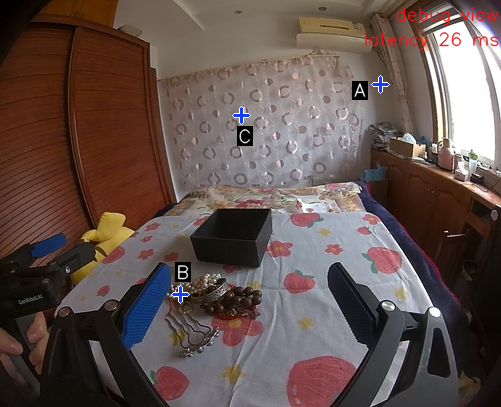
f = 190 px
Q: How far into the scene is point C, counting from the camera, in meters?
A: 1.92
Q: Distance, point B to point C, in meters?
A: 2.03
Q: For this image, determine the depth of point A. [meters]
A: 1.46
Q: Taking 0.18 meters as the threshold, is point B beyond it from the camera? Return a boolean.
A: true
